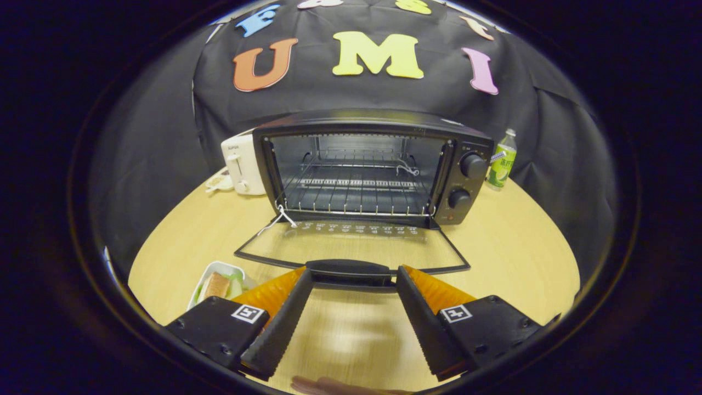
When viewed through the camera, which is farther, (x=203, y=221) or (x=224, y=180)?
(x=224, y=180)

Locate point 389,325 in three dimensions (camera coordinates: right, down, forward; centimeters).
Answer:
(3.8, 15.7, 15.6)

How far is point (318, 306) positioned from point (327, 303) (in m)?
0.01

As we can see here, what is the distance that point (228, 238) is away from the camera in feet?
0.85

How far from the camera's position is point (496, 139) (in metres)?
0.58

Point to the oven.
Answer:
(373, 164)

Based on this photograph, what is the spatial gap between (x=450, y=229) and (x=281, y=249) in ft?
0.96

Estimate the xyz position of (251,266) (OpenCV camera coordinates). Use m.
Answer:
(-0.153, 0.105, 0.218)

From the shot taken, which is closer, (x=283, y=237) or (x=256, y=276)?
(x=256, y=276)

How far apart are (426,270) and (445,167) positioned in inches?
6.41

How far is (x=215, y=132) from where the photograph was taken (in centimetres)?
58.8

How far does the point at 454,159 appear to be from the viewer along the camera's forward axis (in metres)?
0.20

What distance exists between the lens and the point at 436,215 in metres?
0.26

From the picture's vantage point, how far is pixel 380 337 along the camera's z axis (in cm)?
14.2

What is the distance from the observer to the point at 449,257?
0.24 meters

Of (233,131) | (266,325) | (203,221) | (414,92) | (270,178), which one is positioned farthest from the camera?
(233,131)

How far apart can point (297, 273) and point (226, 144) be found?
1.167 feet

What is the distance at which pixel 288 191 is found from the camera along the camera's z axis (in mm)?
295
